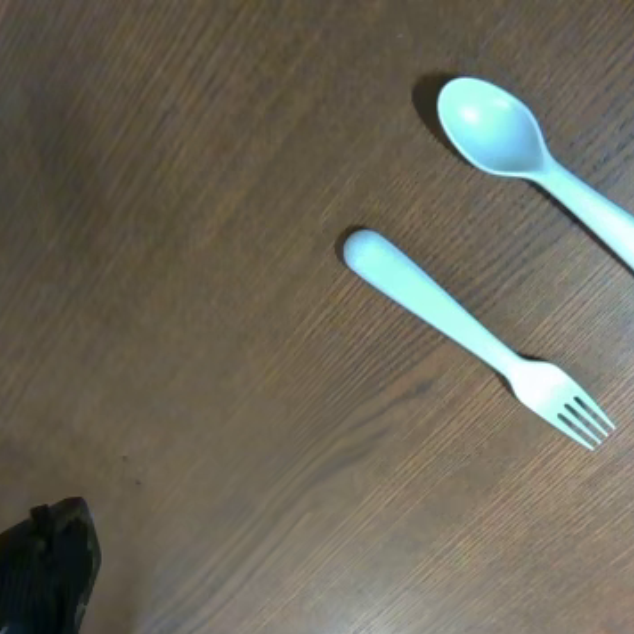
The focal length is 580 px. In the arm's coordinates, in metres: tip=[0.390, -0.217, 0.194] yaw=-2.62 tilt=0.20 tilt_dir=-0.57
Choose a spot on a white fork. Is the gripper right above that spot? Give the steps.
White fork: pixel (544, 385)
Spot straight below the gripper: (414, 292)
Error right in the image ≈ 0.066 m
Error up in the image ≈ -0.047 m
Image right, in the arm's axes = (cos(yaw), sin(yaw)) = (cos(-2.62), sin(-2.62)) = (-0.867, -0.498)
Image up, in the arm's axes = (-sin(yaw), cos(yaw)) = (0.498, -0.867)
Move = error right · image right + error up · image up = 0.066 · (-0.867, -0.498) + (-0.047) · (0.498, -0.867) = (-0.081, 0.008) m
Target = tip + move = (0.390, -0.217) + (-0.081, 0.008) = (0.309, -0.209) m
Length of the move = √((-0.081)² + 0.008²) = 0.081 m
Lined up (within 0.02 m)? 0.081 ≥ 0.02, so no
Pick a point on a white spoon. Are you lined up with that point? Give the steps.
White spoon: pixel (488, 121)
Spot straight below the gripper: (414, 292)
Error right in the image ≈ 0.031 m
Error up in the image ≈ 0.079 m
Image right, in the arm's axes = (cos(yaw), sin(yaw)) = (cos(-2.62), sin(-2.62)) = (-0.867, -0.498)
Image up, in the arm's axes = (-sin(yaw), cos(yaw)) = (0.498, -0.867)
Move = error right · image right + error up · image up = 0.031 · (-0.867, -0.498) + 0.079 · (0.498, -0.867) = (0.012, -0.084) m
Target = tip + move = (0.390, -0.217) + (0.012, -0.084) = (0.402, -0.301) m
Length of the move = √(0.012² + (-0.084)²) = 0.085 m
Lined up (within 0.02 m)? 0.085 ≥ 0.02, so no
